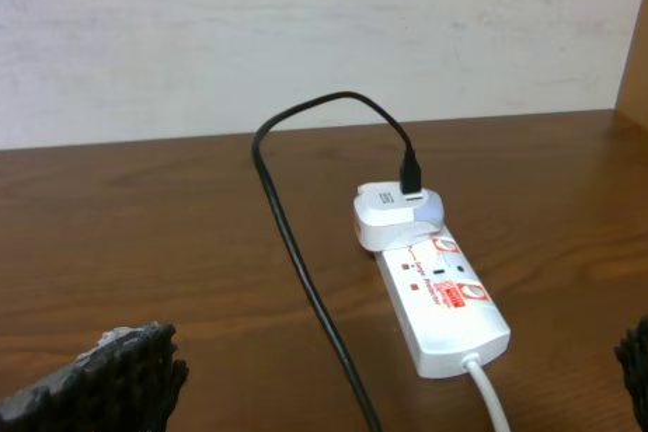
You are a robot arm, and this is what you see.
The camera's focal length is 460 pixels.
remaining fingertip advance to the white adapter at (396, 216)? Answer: Roughly 0.240 m ahead of the tips.
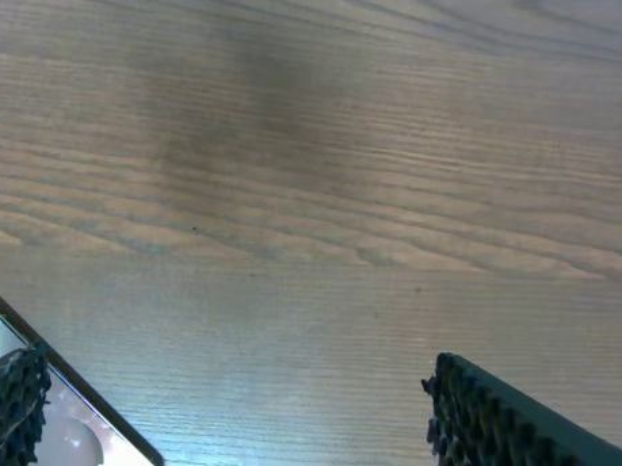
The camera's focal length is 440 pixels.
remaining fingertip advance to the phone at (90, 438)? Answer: Roughly 0.118 m ahead of the tips.
